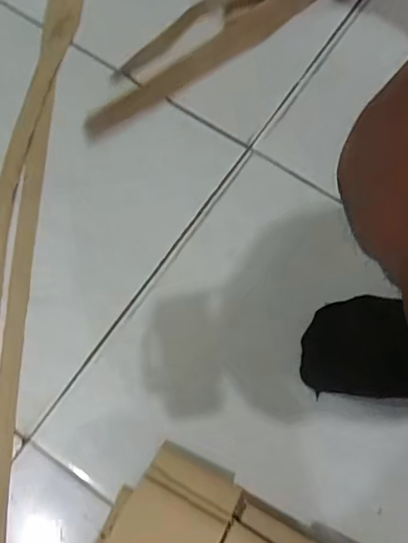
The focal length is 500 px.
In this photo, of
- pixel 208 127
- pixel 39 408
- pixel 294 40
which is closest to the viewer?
pixel 39 408

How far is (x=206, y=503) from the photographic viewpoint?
0.357m

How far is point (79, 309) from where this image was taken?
1.604 feet

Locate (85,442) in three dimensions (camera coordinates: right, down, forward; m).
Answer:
(-0.114, 0.165, 0.447)

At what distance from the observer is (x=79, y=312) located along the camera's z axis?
0.488 m

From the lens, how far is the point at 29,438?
1.432 feet

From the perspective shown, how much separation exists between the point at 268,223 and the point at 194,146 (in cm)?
12.5

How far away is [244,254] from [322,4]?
1.108 ft

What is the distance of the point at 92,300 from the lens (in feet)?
1.630

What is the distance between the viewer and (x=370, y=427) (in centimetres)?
50.2

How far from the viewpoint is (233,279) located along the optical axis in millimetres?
540

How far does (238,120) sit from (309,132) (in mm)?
136

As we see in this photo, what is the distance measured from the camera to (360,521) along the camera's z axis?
0.465m

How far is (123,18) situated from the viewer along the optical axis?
2.090ft

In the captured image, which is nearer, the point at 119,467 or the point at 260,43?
the point at 119,467

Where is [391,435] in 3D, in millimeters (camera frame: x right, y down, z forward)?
(175, 162, 504)

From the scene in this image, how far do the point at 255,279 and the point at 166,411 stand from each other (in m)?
0.169

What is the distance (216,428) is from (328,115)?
0.370m

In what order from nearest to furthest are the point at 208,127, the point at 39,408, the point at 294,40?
1. the point at 39,408
2. the point at 208,127
3. the point at 294,40

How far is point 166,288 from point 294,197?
17.4 centimetres

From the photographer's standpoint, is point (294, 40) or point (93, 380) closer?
point (93, 380)

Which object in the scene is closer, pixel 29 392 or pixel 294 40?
pixel 29 392

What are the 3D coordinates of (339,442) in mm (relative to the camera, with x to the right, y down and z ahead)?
(126, 167, 492)
